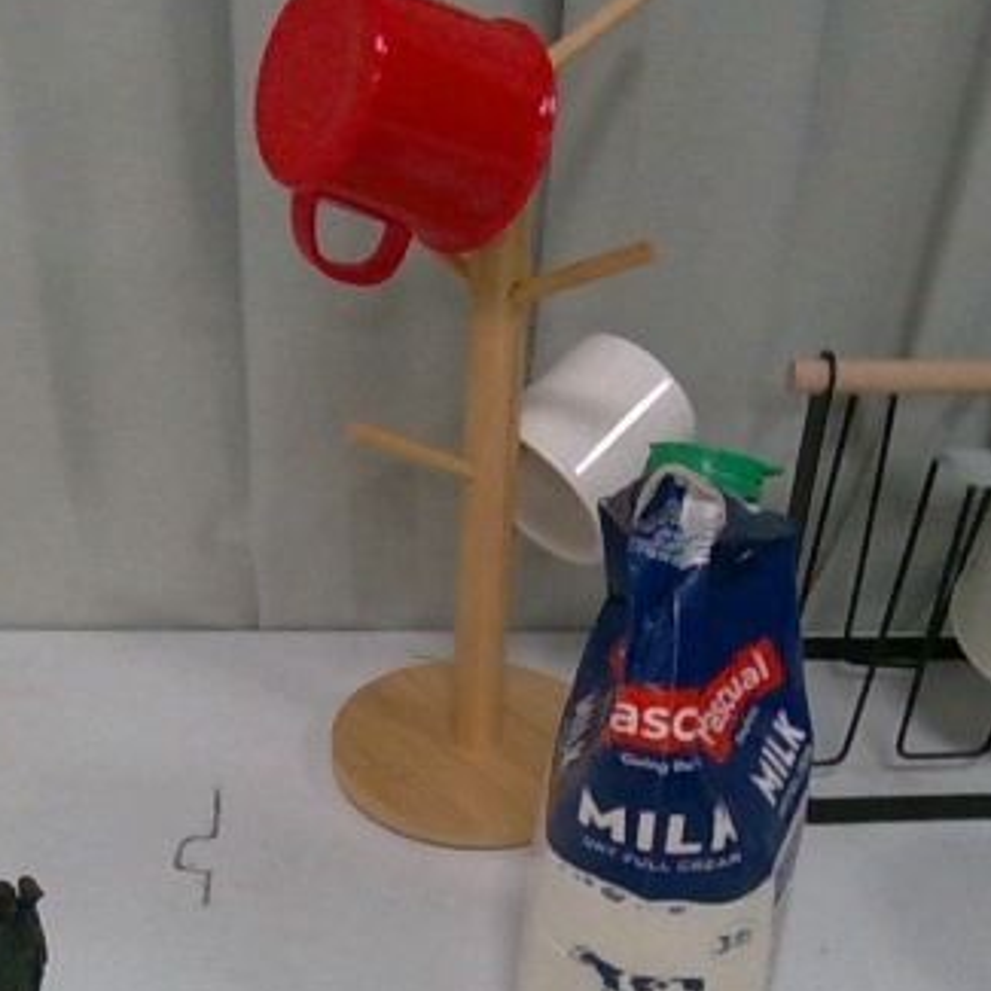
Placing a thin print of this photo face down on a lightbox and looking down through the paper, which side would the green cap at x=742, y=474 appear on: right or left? Left
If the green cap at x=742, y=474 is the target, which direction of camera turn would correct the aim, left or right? Right
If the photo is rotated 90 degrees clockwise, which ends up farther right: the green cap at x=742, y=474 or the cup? The cup
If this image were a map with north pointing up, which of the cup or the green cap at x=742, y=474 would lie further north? The cup
